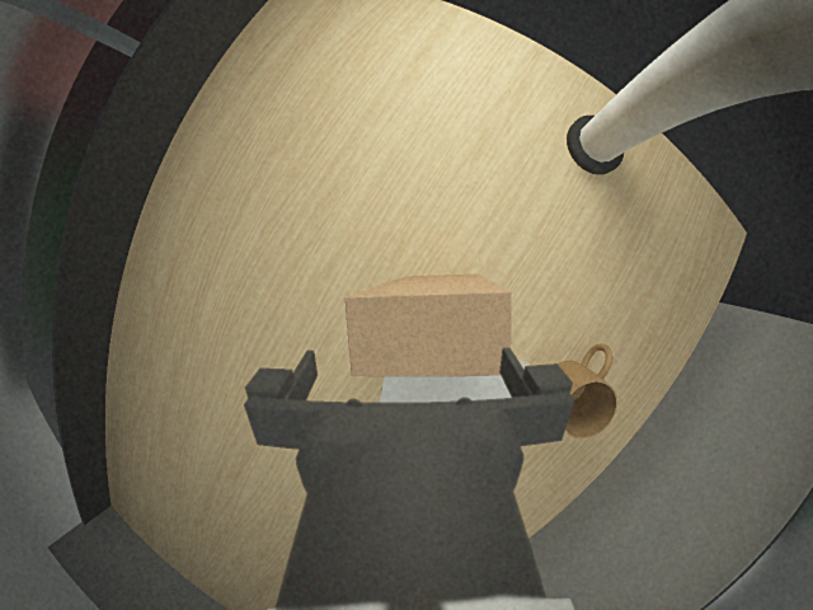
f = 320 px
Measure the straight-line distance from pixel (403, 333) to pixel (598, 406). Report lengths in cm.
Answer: 34
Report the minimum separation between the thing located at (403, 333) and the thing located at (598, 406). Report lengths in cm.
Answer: 14
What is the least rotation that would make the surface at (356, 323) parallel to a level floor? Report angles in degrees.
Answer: 0
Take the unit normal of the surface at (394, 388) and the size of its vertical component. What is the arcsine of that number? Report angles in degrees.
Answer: 90
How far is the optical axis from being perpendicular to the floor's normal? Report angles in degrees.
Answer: 79
